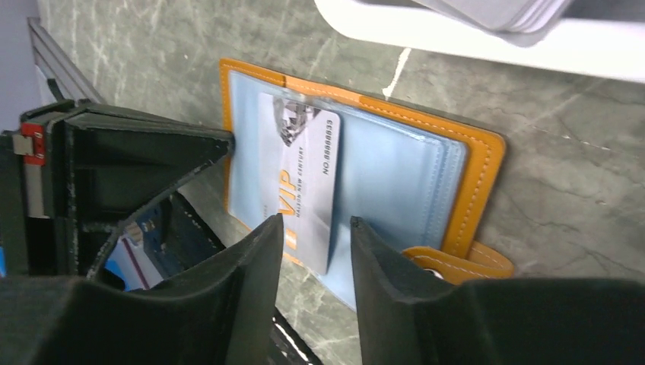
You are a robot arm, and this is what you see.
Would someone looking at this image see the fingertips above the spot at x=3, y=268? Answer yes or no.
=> Yes.
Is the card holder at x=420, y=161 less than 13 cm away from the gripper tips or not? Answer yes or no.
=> Yes.
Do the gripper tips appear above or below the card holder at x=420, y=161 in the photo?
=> Below.
